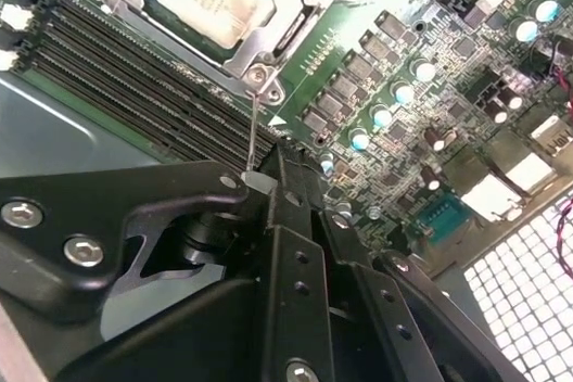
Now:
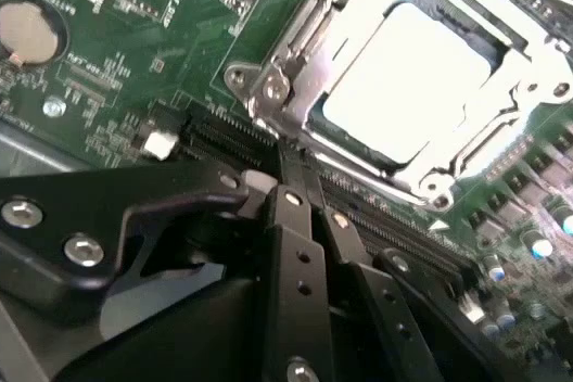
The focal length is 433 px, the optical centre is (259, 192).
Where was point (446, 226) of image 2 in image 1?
[283, 122]
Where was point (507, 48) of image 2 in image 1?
out of view
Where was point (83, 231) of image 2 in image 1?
on the gripper
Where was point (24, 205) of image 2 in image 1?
on the gripper
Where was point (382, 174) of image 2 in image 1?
[216, 62]
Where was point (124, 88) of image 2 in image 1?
out of view
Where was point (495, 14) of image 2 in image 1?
out of view
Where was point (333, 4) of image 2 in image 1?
out of view
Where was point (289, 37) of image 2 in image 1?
out of view
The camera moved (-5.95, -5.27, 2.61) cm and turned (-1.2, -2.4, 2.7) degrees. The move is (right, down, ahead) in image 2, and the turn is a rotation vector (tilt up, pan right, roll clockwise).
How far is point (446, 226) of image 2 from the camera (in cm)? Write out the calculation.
In image 1: (283, 122)
Lens distortion: small
Corrected for the turn = (283, 122) rotated by (1.2, 2.4, -2.7) degrees = (298, 111)
Disparity in x = 298 − 446 = -148 px
Pixels from centre = 298 − 259 = 39 px
Depth = (focal length × move right − pixels from centre × move ahead) / disparity = (433 × (-5.95) − 39 × 2.61) / (-148) = (-2576.35 − 101.79) / (-148) = -2678.14 / (-148) = 18.1 cm
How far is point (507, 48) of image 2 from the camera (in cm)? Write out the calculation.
In image 1: out of view, so can't triangulate
Depth by eye ≈ 13.2 cm
